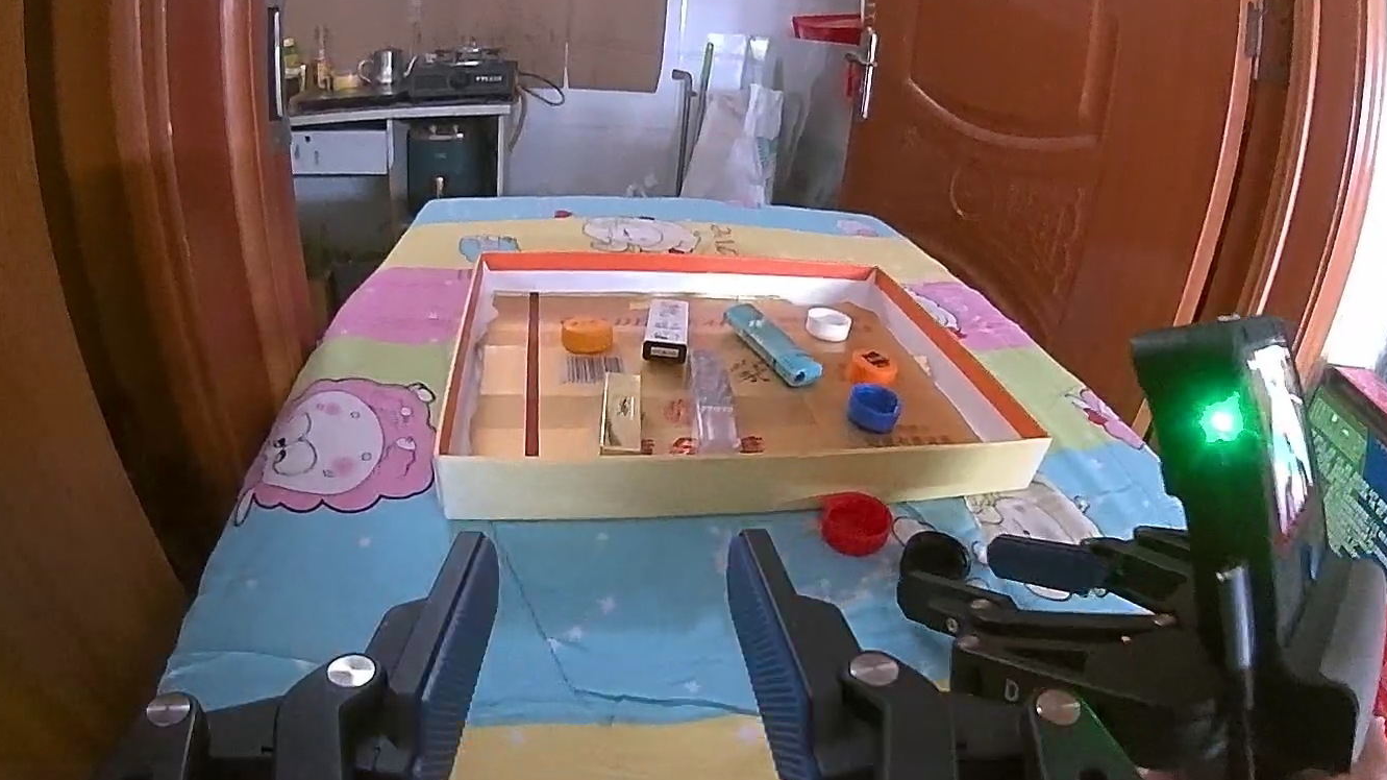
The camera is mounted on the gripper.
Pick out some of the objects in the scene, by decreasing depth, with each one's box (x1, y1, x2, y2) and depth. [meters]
- black gas stove: [401, 47, 518, 103], 1.606 m
- white bottle cap: [806, 307, 852, 342], 0.409 m
- orange bottle cap: [561, 317, 614, 355], 0.368 m
- small white box: [643, 299, 690, 363], 0.363 m
- teal plastic lighter: [724, 303, 823, 388], 0.354 m
- blue bottle cap: [847, 384, 901, 434], 0.337 m
- red bottle cap: [820, 492, 893, 557], 0.260 m

